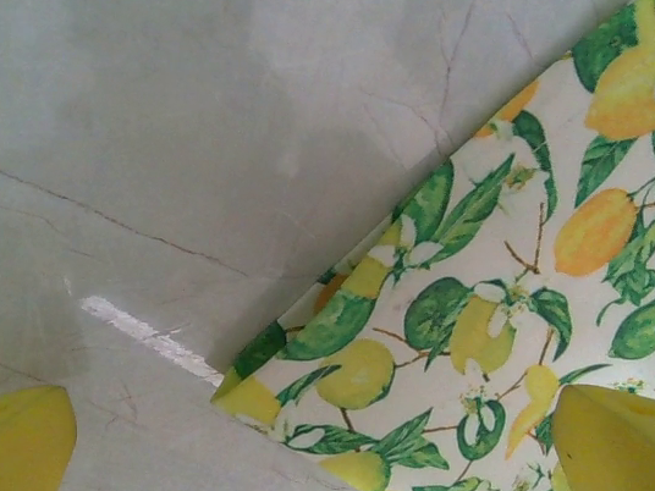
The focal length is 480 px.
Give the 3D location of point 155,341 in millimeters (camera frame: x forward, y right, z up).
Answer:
(101, -36, -20)

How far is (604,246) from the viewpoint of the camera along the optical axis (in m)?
0.125

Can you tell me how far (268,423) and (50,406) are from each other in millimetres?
45

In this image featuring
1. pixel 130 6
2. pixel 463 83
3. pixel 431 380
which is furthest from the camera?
pixel 431 380

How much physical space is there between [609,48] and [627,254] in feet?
0.182

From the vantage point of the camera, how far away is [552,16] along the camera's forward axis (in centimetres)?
9.8

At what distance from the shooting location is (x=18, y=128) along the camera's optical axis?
3.04 inches

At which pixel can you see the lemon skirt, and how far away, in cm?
[512, 302], 12.5 cm

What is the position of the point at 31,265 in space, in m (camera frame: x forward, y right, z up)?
(0.087, -0.055, -0.004)

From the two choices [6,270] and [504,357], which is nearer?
[6,270]

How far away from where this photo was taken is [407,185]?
0.104 m

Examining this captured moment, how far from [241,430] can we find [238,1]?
0.095m

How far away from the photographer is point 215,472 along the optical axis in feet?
0.394

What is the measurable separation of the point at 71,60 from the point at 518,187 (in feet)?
0.307

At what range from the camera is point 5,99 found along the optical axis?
0.247 ft

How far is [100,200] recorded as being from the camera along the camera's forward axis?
8.6cm

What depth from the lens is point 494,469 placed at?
0.487ft

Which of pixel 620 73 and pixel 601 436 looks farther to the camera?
pixel 620 73
